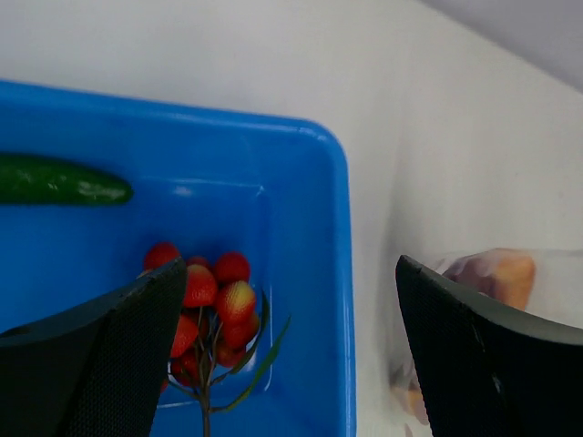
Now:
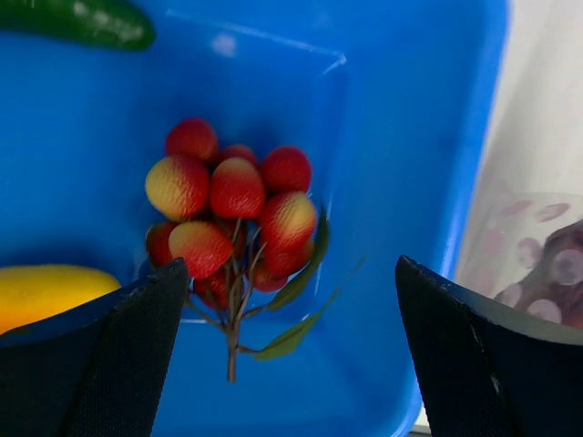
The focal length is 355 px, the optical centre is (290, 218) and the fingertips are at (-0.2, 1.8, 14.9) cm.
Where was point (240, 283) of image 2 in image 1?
[206, 358]
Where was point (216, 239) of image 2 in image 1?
[184, 323]
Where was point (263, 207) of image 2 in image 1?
[217, 295]
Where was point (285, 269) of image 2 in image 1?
[241, 340]
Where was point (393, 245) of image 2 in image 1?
[312, 305]
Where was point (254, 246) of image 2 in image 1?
[214, 327]
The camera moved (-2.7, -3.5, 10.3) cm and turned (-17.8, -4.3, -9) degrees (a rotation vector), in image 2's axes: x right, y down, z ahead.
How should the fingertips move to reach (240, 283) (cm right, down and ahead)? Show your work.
Match in image 1: (206, 358)
Lens distortion: small
With the camera's turn undone = (206, 358) rotated by (17.8, 4.3, 9) degrees = (227, 229)
Disparity in y = 229 − 283 = -54 px
Pixels from centre = 229 − 218 = 11 px
Depth = (focal length × move down − pixels from centre × move ahead) ÷ disparity = (355 × (-3.5) − 11 × 10.3) ÷ (-54) = (-1242.5 − 113.3) ÷ (-54) = -1355.8 ÷ (-54) = 25.1 cm
Right of the camera = (x − centre x) × depth ÷ focal length = (240 − 290) × 25.1 ÷ 355 = -3.5 cm
Down from the camera = (y − centre y) × depth ÷ focal length = (283 − 218) × 25.1 ÷ 355 = 4.6 cm
From the fingertips = (right, down, depth) − fingertips = (-3.5, 4.6, 25.1) − (-0.2, 1.8, 14.9) = (-3.3, 2.8, 10.2) cm
Between the fingers? no
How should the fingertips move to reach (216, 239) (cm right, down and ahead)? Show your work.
Match in image 1: (184, 323)
Lens distortion: small
With the camera's turn undone = (184, 323) rotated by (17.8, 4.3, 9) degrees = (210, 195)
Disparity in y = 195 − 239 = -44 px
Pixels from centre = 195 − 218 = -23 px
Depth = (focal length × move down − pixels from centre × move ahead) ÷ disparity = (355 × (-3.5) − (-23) × 10.3) ÷ (-44) = (-1242.5 − (-236.9)) ÷ (-44) = -1005.6 ÷ (-44) = 22.9 cm
Right of the camera = (x − centre x) × depth ÷ focal length = (216 − 290) × 22.9 ÷ 355 = -4.8 cm
Down from the camera = (y − centre y) × depth ÷ focal length = (239 − 218) × 22.9 ÷ 355 = 1.4 cm
From the fingertips = (right, down, depth) − fingertips = (-4.8, 1.4, 22.9) − (-0.2, 1.8, 14.9) = (-4.6, -0.4, 8.0) cm
Between the fingers? no
